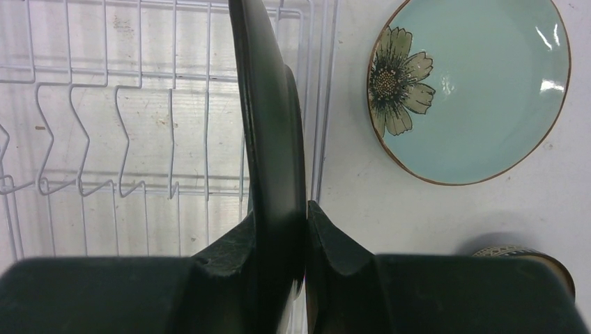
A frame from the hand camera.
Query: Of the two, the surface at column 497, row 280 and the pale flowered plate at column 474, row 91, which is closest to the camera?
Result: The surface at column 497, row 280
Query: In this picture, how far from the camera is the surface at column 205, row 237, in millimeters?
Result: 328 mm
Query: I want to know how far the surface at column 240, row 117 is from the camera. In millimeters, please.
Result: 303 mm
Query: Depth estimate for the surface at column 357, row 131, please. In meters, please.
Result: 0.312 m
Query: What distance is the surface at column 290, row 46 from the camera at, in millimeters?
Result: 291 mm
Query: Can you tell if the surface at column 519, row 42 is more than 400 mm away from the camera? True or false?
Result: False
